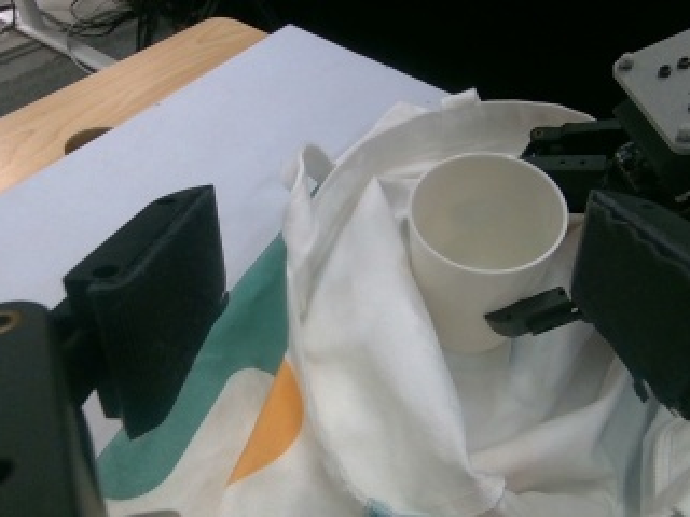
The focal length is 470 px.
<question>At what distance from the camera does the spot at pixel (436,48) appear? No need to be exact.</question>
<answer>1084 millimeters</answer>
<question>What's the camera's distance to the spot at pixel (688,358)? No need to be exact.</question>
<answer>70 millimeters</answer>
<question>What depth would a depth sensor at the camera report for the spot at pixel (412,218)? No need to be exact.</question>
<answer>222 millimeters</answer>
